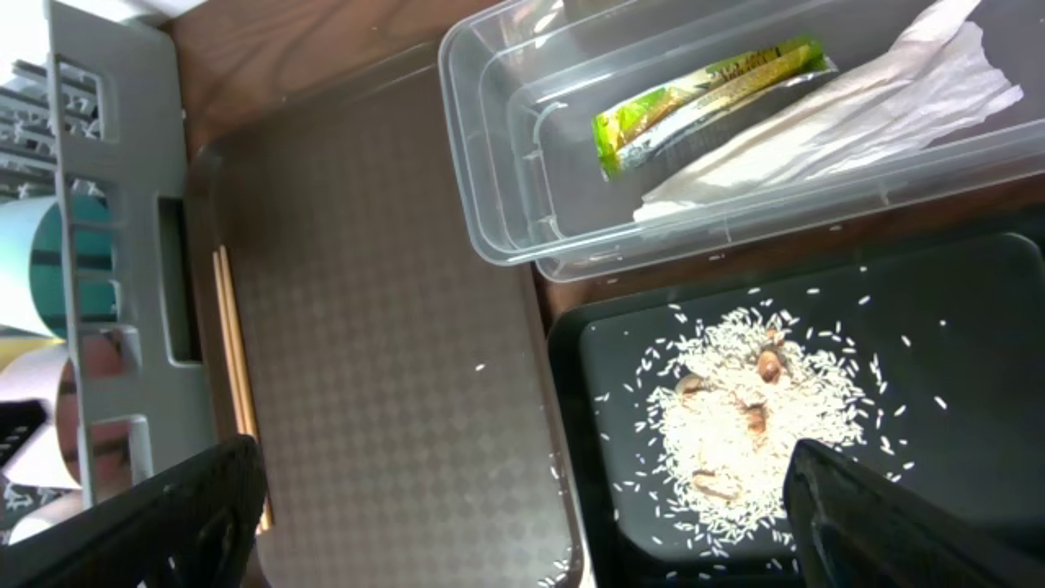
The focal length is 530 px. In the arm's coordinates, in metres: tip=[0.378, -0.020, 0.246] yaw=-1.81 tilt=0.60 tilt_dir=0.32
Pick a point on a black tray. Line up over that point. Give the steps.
Black tray: at (964, 276)
Going straight down, the gripper lands at: (657, 373)
Error right in the picture ≈ 0.159 m
Error up in the picture ≈ 0.055 m
Picture right, in the arm's axes = (cos(yaw), sin(yaw)) = (cos(-1.81), sin(-1.81)) = (-0.237, -0.972)
Picture up, in the arm's axes = (-sin(yaw), cos(yaw)) = (0.972, -0.237)
Move = error right · picture right + error up · picture up = 0.159 · (-0.237, -0.972) + 0.055 · (0.972, -0.237) = (0.016, -0.168) m
Target = tip + move = (0.378, -0.020) + (0.016, -0.168) = (0.394, -0.188) m
Distance to move = √(0.016² + (-0.168)²) = 0.169 m
Lined up already (within 0.02 m)? 0.169 ≥ 0.02, so no
